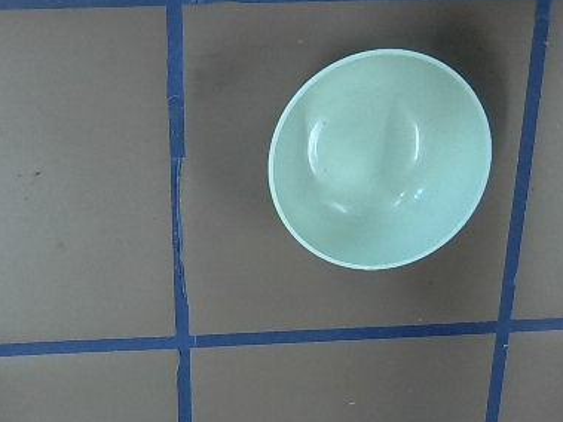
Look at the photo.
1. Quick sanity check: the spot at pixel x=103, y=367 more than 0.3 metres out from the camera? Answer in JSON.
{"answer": true}
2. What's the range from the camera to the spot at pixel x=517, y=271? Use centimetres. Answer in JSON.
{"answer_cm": 52.4}
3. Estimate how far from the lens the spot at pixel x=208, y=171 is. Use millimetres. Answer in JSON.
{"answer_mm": 466}
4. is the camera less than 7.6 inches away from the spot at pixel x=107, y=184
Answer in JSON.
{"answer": false}
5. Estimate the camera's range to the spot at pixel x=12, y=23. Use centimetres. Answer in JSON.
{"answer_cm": 41.8}
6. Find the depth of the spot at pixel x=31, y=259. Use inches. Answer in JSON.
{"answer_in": 18.4}
